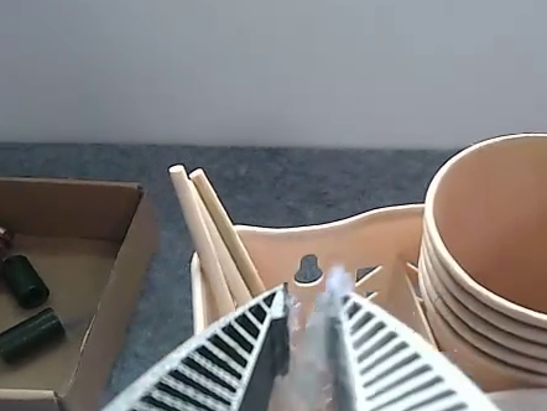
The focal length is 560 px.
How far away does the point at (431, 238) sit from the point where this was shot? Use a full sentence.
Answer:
The depth at the point at (431, 238) is 6.1 inches.
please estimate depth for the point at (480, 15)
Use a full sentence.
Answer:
From the look of it, the point at (480, 15) is 15.9 inches from the camera.
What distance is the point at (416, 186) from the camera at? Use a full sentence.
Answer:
In camera coordinates, the point at (416, 186) has a depth of 17.6 inches.
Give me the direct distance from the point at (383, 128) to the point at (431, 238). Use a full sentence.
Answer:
From the point at (383, 128) to the point at (431, 238) it is 13.1 inches.
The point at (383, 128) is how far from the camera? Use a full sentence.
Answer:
Relative to the camera, the point at (383, 128) sits at a depth of 18.7 inches.
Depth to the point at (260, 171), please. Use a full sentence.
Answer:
The depth at the point at (260, 171) is 18.5 inches.
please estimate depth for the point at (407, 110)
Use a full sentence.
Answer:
The z-distance from the camera to the point at (407, 110) is 18.2 inches.
